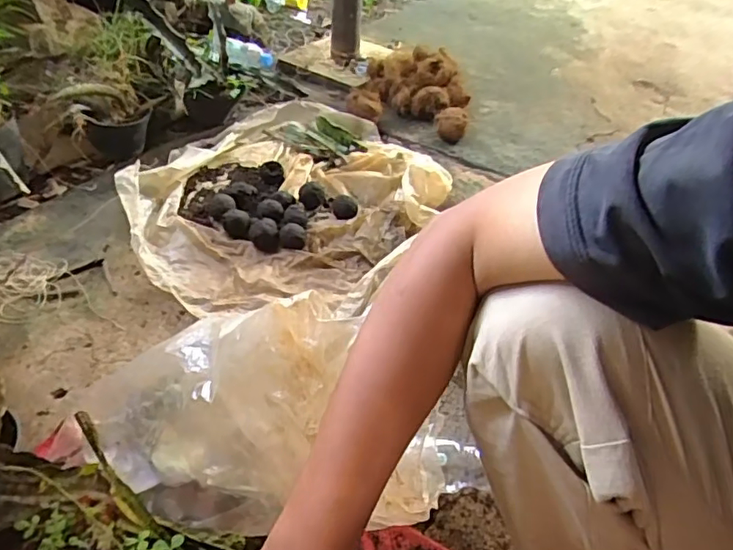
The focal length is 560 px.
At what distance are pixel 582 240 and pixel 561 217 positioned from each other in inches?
0.69

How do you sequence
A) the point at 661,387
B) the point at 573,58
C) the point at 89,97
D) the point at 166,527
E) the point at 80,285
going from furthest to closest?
1. the point at 573,58
2. the point at 89,97
3. the point at 80,285
4. the point at 166,527
5. the point at 661,387

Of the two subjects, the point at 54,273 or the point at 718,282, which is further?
the point at 54,273

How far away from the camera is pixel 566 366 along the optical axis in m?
0.292

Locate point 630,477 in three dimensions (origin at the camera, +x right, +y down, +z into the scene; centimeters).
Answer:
(13.2, 10.1, 28.0)

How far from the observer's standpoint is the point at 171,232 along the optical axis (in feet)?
3.412

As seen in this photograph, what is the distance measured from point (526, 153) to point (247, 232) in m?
0.701

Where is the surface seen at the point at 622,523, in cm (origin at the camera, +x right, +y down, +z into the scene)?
(14.7, 14.3, 32.3)

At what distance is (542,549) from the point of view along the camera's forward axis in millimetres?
366

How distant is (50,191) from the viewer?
3.777 feet

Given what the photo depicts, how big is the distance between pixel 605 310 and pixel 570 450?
8.7 centimetres

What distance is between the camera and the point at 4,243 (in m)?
1.014

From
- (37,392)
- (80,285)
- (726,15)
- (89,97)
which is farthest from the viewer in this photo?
(726,15)

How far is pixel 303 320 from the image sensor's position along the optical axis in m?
0.506

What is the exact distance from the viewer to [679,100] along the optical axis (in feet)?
5.386

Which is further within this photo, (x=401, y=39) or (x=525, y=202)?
(x=401, y=39)

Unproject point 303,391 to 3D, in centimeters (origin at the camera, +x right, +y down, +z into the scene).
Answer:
(-5.7, 10.6, 50.9)

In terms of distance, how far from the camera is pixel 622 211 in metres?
0.265

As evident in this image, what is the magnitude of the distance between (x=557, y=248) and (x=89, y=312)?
2.675 feet

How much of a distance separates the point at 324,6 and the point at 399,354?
6.817 ft

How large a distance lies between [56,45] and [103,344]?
1018 millimetres

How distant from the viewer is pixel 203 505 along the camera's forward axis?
65.9 centimetres

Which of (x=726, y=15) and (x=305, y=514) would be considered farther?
(x=726, y=15)
